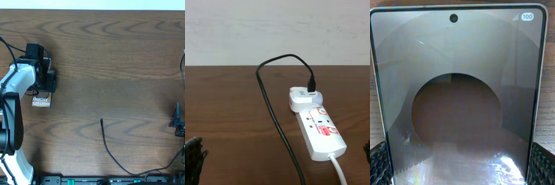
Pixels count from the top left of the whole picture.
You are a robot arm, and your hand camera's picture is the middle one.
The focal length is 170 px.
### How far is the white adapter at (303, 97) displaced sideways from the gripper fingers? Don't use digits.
four centimetres right

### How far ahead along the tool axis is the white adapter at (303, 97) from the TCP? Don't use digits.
twenty-four centimetres

